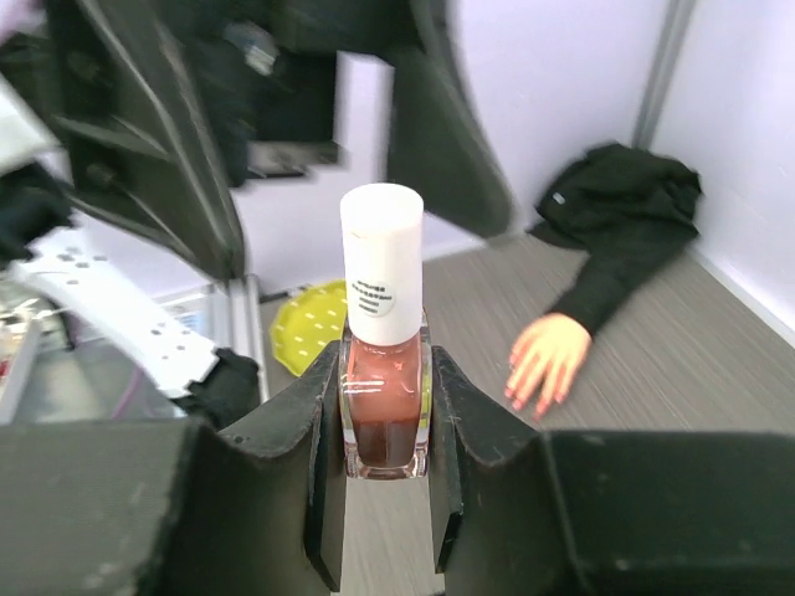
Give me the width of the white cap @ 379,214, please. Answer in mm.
It measures about 15 mm.
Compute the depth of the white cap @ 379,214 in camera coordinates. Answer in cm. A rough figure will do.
I'd say 9 cm.
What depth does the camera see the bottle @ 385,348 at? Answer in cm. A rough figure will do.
The depth is 11 cm.
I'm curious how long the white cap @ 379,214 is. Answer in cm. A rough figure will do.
Roughly 3 cm at its longest.
